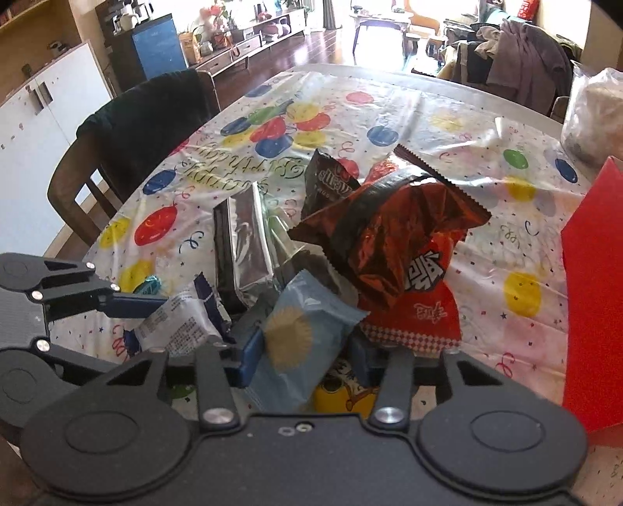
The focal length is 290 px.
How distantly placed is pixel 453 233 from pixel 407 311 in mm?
71

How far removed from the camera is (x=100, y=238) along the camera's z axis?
0.27m

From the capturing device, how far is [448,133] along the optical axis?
0.31 metres

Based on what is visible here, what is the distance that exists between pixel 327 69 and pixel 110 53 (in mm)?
2103

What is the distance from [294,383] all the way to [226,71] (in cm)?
307.0

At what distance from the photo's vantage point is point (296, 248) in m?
0.21

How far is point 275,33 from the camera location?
8.729ft

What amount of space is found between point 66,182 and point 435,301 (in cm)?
57.3

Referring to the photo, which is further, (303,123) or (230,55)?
(230,55)

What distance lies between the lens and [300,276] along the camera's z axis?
7.29 inches

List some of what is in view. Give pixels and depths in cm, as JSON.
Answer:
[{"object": "dark chair", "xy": [143, 116], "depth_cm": 46.9}]

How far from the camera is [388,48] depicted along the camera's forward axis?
108.16 inches

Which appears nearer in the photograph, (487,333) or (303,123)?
(487,333)

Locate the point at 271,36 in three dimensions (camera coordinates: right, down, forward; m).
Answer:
(-0.415, -2.731, 2.649)

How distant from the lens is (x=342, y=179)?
0.759 feet

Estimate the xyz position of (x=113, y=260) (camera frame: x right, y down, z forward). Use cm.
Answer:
(-19.2, -0.5, 24.4)

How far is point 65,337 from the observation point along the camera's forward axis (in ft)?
0.65

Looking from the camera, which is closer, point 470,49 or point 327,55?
point 470,49
